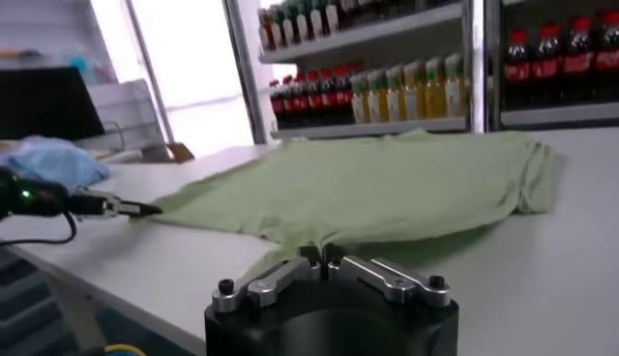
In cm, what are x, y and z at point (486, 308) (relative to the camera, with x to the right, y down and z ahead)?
(12.0, 8.7, 22.0)

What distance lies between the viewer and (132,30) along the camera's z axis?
2.85m

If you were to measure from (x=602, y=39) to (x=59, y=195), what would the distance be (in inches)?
49.98

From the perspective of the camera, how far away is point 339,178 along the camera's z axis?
0.51 m

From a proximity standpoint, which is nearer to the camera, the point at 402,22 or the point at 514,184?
the point at 514,184

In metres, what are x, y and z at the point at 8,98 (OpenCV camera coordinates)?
(-1.255, -0.344, 1.312)

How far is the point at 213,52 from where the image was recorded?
2.50 m

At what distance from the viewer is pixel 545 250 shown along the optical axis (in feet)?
0.87

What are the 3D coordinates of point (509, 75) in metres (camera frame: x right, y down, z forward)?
(0.603, -0.326, 0.978)

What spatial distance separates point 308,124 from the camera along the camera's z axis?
1.46m

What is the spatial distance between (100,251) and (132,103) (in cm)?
311.5

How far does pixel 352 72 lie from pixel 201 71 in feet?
5.69

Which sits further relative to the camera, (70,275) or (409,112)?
(409,112)

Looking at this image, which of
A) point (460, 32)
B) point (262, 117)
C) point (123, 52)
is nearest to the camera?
point (460, 32)

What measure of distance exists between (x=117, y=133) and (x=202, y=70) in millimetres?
1082

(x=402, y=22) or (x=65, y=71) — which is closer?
(x=402, y=22)

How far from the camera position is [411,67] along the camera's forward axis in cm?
116.0

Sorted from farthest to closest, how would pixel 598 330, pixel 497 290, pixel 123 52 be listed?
pixel 123 52 → pixel 497 290 → pixel 598 330

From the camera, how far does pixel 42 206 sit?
40.5 centimetres

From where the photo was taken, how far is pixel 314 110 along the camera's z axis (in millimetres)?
1417

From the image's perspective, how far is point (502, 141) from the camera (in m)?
0.52

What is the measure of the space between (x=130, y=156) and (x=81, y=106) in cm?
43.5

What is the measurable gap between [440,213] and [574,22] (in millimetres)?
961
